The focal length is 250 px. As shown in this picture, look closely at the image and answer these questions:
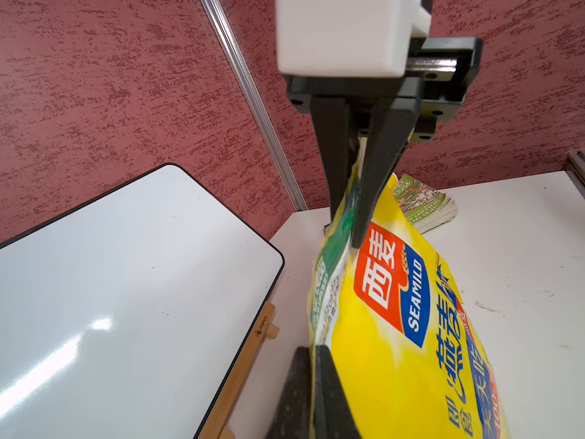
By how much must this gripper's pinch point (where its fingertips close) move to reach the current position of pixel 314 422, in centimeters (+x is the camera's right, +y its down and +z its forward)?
(-0.2, 0.4, -2.6)

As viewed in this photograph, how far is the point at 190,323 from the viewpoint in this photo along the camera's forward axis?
1.190 ft

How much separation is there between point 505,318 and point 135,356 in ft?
1.507

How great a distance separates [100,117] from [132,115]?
0.184 ft

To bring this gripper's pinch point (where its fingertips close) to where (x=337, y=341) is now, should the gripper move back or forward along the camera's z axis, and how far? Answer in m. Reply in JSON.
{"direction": "forward", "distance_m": 0.025}

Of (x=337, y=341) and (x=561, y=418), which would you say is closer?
(x=337, y=341)

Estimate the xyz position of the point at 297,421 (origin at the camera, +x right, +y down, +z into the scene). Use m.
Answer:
(0.002, 0.047, 0.062)

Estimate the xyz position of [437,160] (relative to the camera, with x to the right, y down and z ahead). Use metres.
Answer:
(0.389, -0.147, 0.628)

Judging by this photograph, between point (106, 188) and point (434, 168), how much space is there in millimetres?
752

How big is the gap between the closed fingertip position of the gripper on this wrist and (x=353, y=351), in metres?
0.037

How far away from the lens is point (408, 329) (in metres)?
0.154

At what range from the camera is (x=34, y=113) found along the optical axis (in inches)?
16.61

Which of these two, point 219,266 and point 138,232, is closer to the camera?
point 138,232

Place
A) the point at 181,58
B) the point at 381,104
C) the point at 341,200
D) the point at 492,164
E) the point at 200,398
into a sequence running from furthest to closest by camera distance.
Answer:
the point at 181,58 > the point at 492,164 > the point at 200,398 > the point at 341,200 > the point at 381,104

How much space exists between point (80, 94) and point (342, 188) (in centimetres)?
55.1

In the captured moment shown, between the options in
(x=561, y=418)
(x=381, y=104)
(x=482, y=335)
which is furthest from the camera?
(x=482, y=335)

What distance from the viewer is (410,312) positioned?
162mm

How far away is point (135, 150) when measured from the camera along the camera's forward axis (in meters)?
0.531

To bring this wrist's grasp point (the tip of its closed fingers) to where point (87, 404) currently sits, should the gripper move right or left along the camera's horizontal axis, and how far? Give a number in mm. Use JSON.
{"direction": "left", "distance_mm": 214}

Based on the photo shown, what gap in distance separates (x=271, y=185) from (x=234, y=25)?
0.444m

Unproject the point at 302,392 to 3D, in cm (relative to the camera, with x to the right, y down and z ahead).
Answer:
(0.3, 4.6, 7.1)

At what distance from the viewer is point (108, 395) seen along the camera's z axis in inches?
11.03

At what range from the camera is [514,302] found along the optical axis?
0.996ft

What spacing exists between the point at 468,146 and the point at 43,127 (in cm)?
84.8

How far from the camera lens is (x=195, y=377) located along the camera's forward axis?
0.330 meters

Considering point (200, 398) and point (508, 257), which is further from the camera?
point (508, 257)

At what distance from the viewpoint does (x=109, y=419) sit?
27.1cm
